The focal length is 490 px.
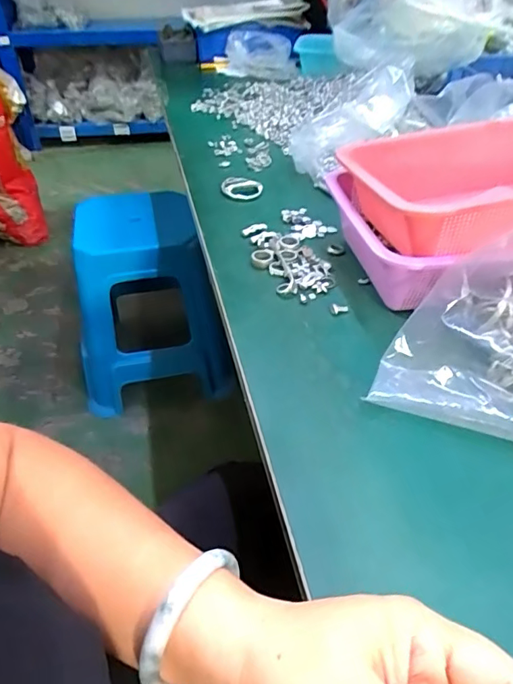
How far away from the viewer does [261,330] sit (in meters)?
0.49

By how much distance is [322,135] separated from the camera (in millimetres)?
724

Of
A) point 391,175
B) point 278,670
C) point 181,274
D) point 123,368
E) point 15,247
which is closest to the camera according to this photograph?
point 278,670

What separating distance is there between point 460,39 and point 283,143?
0.47 m

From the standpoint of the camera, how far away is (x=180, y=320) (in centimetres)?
172.8

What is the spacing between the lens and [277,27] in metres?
1.26

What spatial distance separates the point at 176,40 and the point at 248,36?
0.21 m

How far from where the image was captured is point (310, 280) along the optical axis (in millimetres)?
547

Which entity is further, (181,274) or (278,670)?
(181,274)

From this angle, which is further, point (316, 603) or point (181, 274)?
point (181, 274)

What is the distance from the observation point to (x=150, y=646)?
210mm

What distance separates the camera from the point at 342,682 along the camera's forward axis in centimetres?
17.6

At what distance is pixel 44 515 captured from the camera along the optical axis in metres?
0.26

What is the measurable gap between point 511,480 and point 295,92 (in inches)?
41.11

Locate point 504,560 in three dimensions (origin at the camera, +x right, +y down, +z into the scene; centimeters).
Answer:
(16.1, 14.2, 31.5)

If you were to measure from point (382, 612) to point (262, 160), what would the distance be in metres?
0.76

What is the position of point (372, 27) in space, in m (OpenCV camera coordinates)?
(0.285, -0.768, 1.186)

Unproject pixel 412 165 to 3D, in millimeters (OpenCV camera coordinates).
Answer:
(194, -219, 603)

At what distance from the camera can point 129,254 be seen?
1084mm

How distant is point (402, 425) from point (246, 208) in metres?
0.42

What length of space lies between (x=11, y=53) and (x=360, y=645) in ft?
9.15

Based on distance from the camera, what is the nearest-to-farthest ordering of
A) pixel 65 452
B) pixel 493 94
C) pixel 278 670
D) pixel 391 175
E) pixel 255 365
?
pixel 278 670 → pixel 65 452 → pixel 255 365 → pixel 391 175 → pixel 493 94
